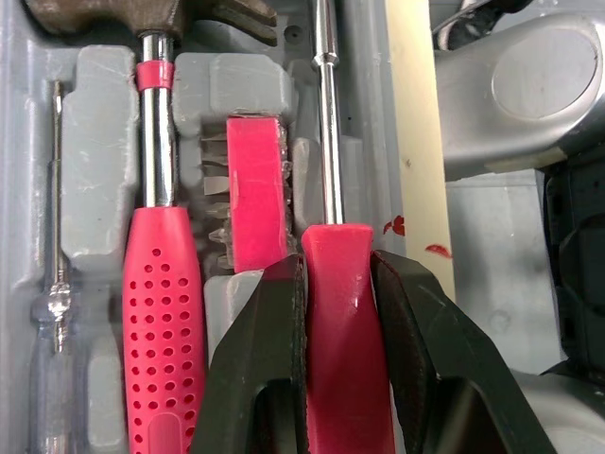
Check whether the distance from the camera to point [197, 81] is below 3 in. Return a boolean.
False
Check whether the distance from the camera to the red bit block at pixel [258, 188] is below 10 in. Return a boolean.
True
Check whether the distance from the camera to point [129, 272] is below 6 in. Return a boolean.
True
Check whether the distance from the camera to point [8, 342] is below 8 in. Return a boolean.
True
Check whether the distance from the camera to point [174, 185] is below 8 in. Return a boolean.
True
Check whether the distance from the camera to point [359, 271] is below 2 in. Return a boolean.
False
